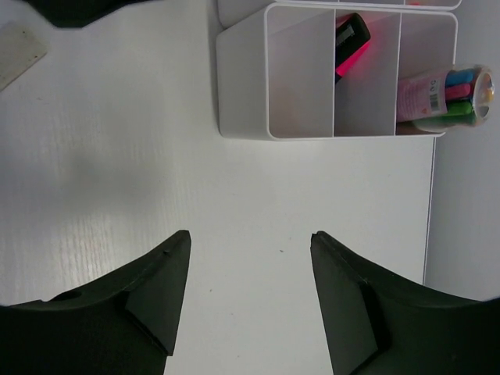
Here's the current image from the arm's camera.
In order to align with the pink-and-black highlighter, should the arm translate left or right?
right
Quick one: fingertip distance to the white organiser at (280, 94)? Give it in cm.
~16.9 cm
remaining gripper advance to the pink-and-black highlighter? Give it in cm.
~15.6 cm
